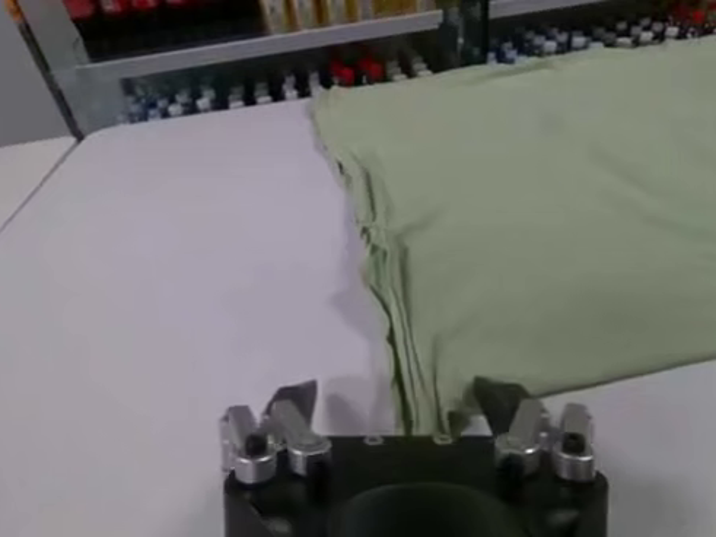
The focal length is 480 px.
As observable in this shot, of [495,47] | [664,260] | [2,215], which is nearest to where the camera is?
[664,260]

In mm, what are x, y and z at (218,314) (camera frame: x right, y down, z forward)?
(-89, 29, 310)

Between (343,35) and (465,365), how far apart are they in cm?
112.3

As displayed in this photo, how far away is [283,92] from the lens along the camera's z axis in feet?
4.326

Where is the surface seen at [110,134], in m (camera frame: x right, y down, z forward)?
(-0.290, -0.156, 0.569)

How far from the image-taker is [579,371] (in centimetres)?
25.3

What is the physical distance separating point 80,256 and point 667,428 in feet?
1.324

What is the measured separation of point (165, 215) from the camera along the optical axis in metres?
0.413

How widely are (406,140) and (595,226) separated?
7.90 inches

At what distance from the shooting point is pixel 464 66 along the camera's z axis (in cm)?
119.8

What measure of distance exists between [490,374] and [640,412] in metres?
0.074

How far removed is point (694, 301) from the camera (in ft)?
0.898

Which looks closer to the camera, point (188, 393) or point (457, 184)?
point (188, 393)

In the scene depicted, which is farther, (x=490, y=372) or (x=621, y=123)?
(x=621, y=123)

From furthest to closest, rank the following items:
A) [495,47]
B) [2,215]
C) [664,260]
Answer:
[495,47]
[2,215]
[664,260]

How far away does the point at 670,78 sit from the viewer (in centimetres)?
50.7

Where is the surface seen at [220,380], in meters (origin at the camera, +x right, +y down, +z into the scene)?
(-0.076, 0.062, 0.268)

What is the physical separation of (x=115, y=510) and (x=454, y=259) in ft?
0.769

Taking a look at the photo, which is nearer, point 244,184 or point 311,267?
point 311,267

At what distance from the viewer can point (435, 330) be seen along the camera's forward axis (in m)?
0.276

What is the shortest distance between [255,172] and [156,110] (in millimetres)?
1018

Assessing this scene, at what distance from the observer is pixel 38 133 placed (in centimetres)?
183.8

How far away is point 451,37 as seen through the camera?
1187 mm
